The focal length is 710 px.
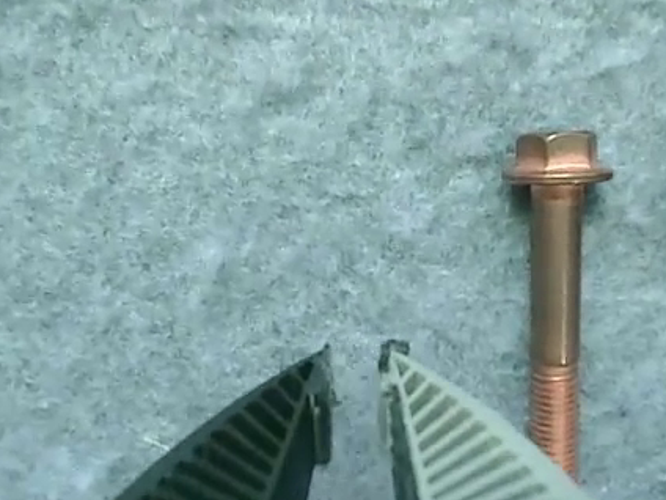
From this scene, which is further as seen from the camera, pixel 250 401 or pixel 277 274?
pixel 277 274

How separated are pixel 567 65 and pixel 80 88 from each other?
0.10 m

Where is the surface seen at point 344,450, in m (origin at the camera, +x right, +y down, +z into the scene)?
(0.003, 0.044, 0.153)

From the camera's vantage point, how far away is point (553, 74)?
14.3cm

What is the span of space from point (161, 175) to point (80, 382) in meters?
0.05

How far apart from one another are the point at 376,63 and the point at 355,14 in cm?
1.1

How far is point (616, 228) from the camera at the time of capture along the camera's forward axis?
0.14 metres

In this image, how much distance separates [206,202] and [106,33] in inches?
1.61

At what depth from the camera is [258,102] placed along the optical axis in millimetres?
150

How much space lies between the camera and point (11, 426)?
16.2 centimetres

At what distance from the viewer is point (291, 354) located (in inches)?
6.03

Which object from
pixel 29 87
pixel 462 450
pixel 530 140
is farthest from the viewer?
pixel 29 87

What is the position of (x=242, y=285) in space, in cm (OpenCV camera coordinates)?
(-1.9, 0.8, 15.3)

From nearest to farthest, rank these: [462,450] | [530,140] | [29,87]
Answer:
1. [462,450]
2. [530,140]
3. [29,87]

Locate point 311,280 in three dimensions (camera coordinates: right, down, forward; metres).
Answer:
(-0.005, 0.007, 0.151)

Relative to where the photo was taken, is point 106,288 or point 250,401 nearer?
point 250,401

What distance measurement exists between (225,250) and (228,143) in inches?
0.89

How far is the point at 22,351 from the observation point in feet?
0.53

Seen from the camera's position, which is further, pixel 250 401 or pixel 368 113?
pixel 368 113

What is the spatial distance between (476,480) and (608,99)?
0.09m

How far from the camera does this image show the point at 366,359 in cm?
15.1

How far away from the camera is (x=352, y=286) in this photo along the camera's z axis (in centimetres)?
15.0

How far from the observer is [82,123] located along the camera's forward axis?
15.5 centimetres
